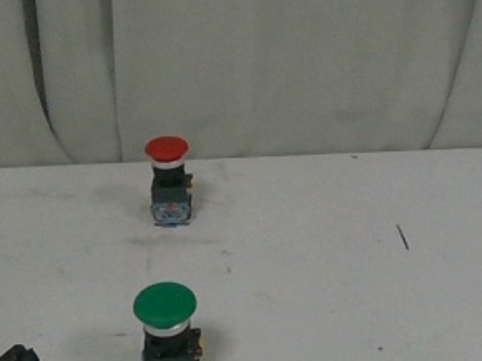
the round cap @ (165, 148) depth value	58.0 centimetres
the green button @ (165, 306) depth from viewpoint	39.4 centimetres
est. distance the green button @ (165, 306) to the round cap @ (165, 148)	21.6 centimetres
the green button @ (165, 306) width estimate	3.7 centimetres
